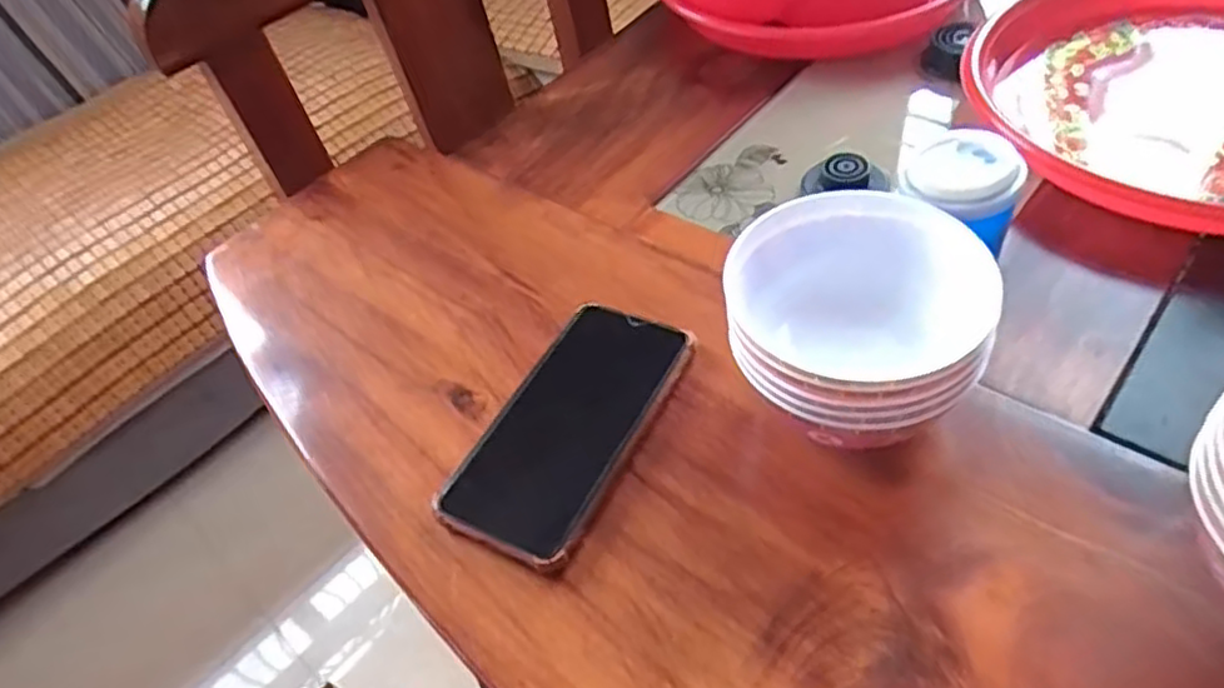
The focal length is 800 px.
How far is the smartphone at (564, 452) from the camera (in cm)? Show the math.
Edge pixels: (650, 320), (488, 545)
True span across the line of sight ≈ 14.3 cm
Span in pixels = √((650 − 488)² + (545 − 320)²) = 277 px
Distance = focal length × true span ÷ span in pixels = 800 × 14.3 ÷ 277 = 41.3 cm
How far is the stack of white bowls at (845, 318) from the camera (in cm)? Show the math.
Edge pixels: (724, 315), (1000, 315)
True span across the line of sight ≈ 13.1 cm
Span in pixels = 1000 − 724 = 276 px
Distance = focal length × true span ÷ span in pixels = 800 × 13.1 ÷ 276 = 38.0 cm
